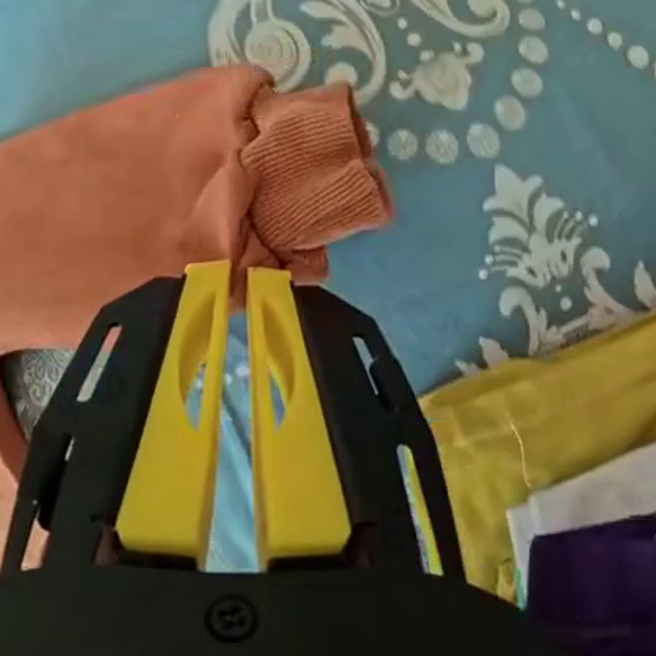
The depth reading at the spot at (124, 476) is 6.5 centimetres.
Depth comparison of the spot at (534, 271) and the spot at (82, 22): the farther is the spot at (82, 22).
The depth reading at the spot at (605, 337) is 21.3 centimetres.
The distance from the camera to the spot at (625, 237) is 23.3 centimetres.
